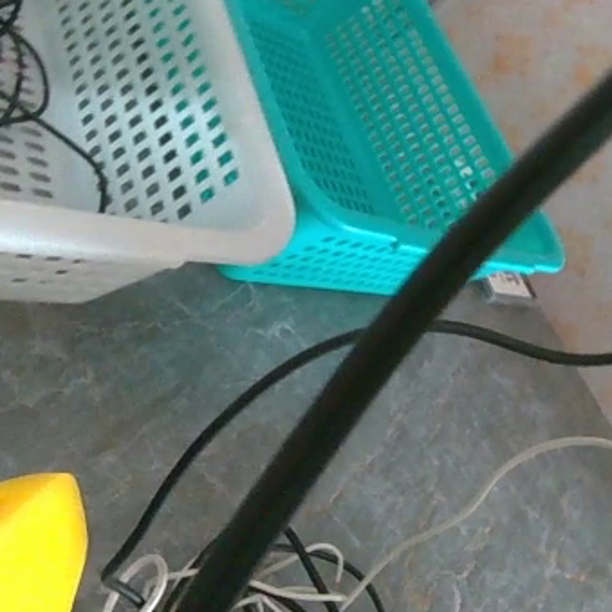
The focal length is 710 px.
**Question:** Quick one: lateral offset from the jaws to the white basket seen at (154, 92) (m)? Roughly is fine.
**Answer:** 0.10 m left or so.

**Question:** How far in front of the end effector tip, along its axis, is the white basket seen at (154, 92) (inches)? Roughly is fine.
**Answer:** Close to 11 in.

